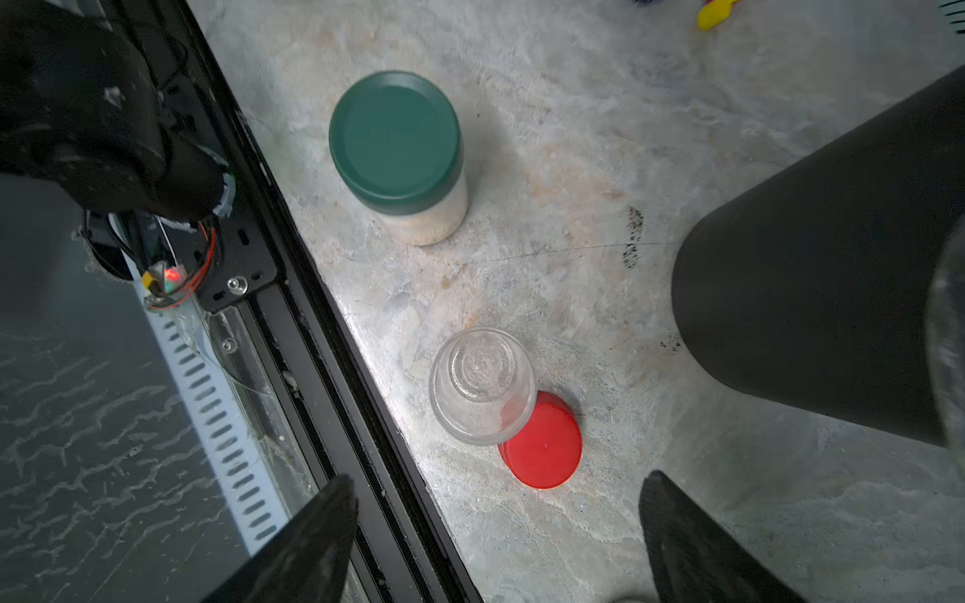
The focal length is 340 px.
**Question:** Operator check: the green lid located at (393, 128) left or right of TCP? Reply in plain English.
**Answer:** Left, that's it.

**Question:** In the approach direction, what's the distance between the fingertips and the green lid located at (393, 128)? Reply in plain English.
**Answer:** The green lid located at (393, 128): 6.7 inches.

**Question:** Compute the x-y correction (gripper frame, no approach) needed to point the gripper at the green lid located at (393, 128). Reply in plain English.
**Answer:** Shift 2.5 inches left and 3.2 inches up.

